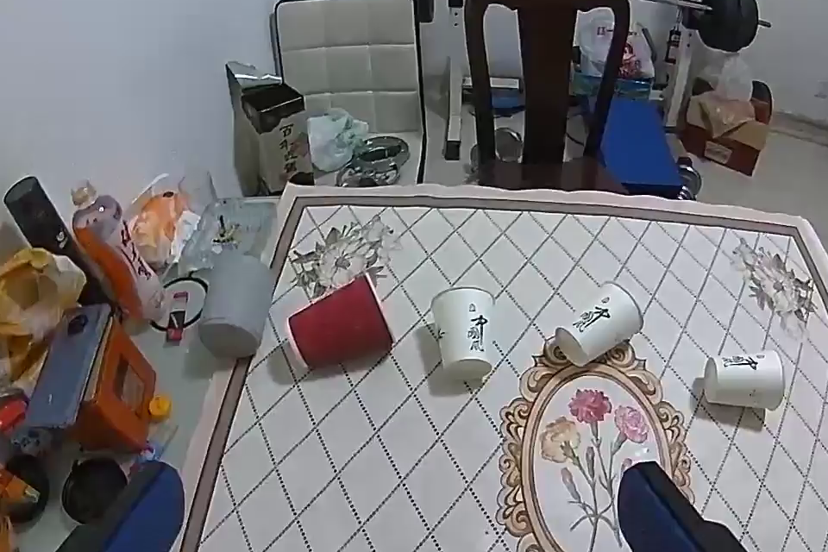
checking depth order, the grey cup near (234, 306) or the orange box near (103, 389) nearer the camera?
The orange box.
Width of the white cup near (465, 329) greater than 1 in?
Yes.
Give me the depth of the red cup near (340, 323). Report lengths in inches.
Approximately 22.9 in.
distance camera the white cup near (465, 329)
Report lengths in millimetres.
Approximately 576 mm.
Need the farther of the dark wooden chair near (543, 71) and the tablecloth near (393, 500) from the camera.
The dark wooden chair.
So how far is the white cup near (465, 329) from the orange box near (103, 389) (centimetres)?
Approximately 40.0 cm.
